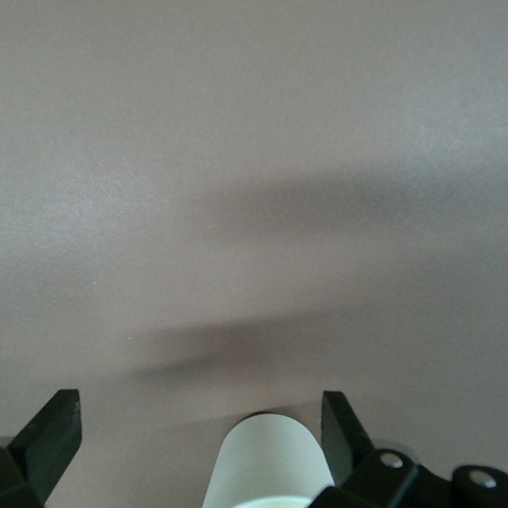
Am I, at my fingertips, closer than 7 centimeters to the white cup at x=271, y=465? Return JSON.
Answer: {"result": true}
